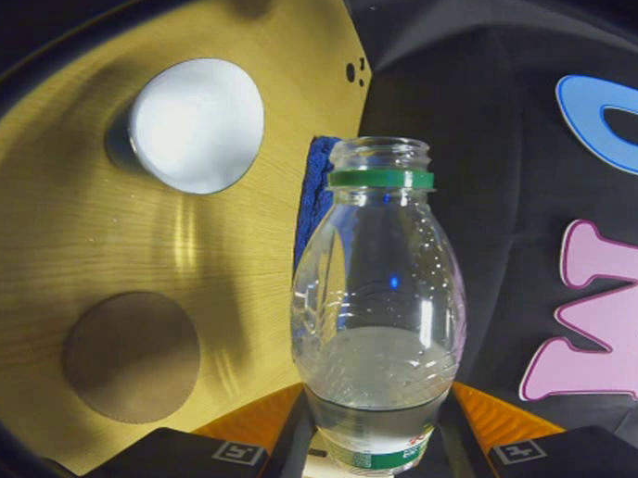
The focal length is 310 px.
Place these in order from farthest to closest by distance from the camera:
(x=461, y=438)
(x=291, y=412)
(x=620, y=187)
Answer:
(x=620, y=187) > (x=291, y=412) > (x=461, y=438)

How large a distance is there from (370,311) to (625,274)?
0.46 meters

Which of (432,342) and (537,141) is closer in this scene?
(432,342)

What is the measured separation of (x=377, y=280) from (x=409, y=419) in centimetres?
6.4

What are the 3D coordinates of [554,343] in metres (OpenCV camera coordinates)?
(0.362, 0.176, 0.325)

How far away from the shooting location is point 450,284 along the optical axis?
0.287 ft

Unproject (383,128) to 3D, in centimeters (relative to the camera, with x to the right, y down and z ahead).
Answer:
(10.4, -22.6, 48.5)

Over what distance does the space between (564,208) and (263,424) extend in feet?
1.57

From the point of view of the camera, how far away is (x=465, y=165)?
42.2 centimetres

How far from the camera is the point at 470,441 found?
2.67 inches

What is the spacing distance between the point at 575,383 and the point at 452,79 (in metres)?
0.63

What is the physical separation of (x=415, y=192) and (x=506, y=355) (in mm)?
448

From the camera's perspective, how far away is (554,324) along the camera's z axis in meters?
0.33

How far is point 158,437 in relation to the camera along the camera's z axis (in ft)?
0.22

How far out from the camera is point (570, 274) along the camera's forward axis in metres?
0.31

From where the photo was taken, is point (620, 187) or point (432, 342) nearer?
point (432, 342)

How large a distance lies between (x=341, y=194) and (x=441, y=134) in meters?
0.43

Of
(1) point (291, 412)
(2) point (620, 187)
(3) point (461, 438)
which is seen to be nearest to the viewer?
(3) point (461, 438)

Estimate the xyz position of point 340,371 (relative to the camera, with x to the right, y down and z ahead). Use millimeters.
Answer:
(6, 50, 89)

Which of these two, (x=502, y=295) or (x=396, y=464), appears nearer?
(x=396, y=464)

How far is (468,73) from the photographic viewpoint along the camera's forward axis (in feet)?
1.23

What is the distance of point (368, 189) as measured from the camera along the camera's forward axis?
91mm

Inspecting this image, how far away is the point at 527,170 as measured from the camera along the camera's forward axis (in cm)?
36.7
